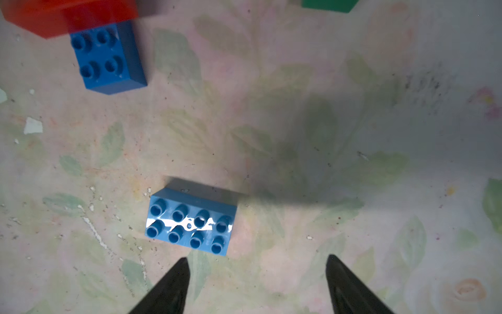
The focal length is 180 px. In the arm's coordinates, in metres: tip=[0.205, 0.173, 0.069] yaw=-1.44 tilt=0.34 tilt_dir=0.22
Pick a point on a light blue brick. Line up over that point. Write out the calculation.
Light blue brick: at (190, 221)
Going straight down, the gripper lands at: (256, 216)
Gap right in the picture ≈ -0.050 m
Gap up in the picture ≈ 0.004 m
Picture right, in the arm's axes = (cos(yaw), sin(yaw)) = (cos(-1.44), sin(-1.44)) = (0.130, -0.991)
Picture up, in the arm's axes = (-sin(yaw), cos(yaw)) = (0.991, 0.130)
Move = gap right × picture right + gap up × picture up = -0.050 × (0.130, -0.991) + 0.004 × (0.991, 0.130) = (-0.003, 0.050) m
New position = tip + move = (0.205, 0.173) + (-0.003, 0.050) = (0.202, 0.223) m
Distance to move = √((-0.003)² + 0.050²) = 0.050 m
Lined up before the move (within 0.02 m)? 0.050 ≥ 0.02, so no
